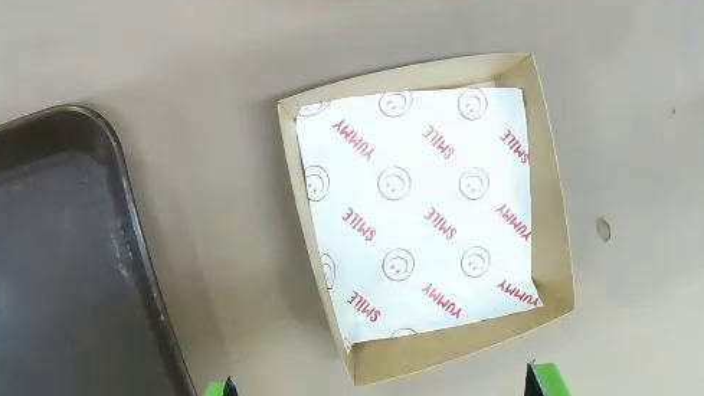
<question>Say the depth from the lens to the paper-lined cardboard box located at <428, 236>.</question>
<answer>11.0 inches</answer>
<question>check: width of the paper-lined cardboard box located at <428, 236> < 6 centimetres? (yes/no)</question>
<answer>No</answer>
